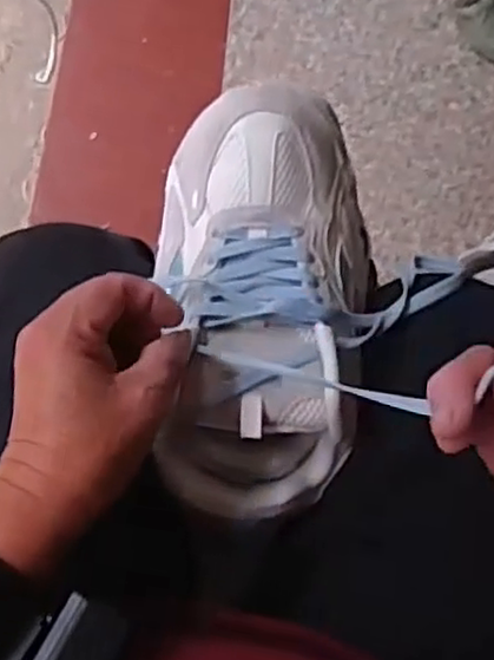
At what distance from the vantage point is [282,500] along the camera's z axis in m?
0.439

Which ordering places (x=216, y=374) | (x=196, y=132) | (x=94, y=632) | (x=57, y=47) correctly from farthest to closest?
(x=57, y=47) → (x=196, y=132) → (x=216, y=374) → (x=94, y=632)

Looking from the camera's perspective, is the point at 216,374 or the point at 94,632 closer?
the point at 94,632

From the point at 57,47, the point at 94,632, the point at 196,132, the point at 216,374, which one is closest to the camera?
the point at 94,632

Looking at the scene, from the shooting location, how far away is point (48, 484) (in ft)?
1.073

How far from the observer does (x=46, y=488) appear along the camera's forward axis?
1.072 feet

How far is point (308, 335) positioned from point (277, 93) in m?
0.141

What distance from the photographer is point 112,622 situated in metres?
0.335

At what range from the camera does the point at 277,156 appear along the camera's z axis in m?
0.449

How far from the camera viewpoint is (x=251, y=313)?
42.2 centimetres

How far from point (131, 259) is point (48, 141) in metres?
0.552

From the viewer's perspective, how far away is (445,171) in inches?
39.67

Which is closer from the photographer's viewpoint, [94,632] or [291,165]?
[94,632]

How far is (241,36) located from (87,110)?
0.227 meters

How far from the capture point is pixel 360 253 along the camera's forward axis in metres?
0.483

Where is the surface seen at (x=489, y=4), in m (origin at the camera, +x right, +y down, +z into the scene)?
(0.300, -0.408, 1.037)

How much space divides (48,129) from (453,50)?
0.529 metres

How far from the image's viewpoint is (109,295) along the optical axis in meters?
0.356

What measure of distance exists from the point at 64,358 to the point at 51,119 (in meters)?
0.730

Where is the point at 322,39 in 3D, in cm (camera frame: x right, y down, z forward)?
(9.6, -37.9, 105.8)

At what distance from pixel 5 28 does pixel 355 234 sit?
77.8cm

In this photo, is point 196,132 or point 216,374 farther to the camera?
point 196,132

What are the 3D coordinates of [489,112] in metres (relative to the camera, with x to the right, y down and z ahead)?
(0.299, -0.272, 1.039)
